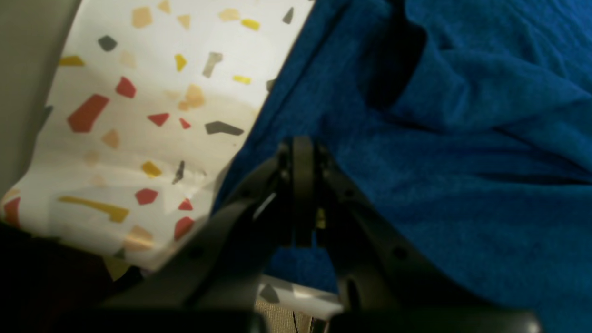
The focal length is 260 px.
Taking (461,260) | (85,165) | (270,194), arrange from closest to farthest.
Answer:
1. (270,194)
2. (85,165)
3. (461,260)

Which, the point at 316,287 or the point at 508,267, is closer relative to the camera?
the point at 316,287

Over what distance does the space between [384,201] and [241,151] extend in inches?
3.29

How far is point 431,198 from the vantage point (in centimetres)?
14.5

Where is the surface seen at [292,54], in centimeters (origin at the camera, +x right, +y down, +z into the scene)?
(-0.2, -6.2, 14.5)

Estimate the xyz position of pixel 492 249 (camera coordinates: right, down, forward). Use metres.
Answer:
(0.121, 0.051, 0.155)

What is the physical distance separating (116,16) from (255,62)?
68 millimetres

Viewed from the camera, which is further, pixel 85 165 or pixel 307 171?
pixel 85 165

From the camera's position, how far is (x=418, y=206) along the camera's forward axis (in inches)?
5.82

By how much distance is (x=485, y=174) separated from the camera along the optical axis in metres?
0.15

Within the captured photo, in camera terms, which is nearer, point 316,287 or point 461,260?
point 316,287

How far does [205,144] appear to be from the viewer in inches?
5.59

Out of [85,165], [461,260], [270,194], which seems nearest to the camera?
[270,194]

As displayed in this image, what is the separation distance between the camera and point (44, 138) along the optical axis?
12.3cm

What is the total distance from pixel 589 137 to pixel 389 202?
13.2 cm

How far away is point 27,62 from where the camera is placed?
0.13 m

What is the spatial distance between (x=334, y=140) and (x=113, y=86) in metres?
0.12

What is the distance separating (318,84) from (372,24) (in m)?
0.04

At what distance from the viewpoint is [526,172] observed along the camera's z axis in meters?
0.15

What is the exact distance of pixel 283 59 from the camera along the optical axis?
146 mm

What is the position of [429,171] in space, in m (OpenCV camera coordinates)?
(0.077, 0.003, 0.147)

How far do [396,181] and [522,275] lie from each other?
4.03 inches

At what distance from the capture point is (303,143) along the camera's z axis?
112mm
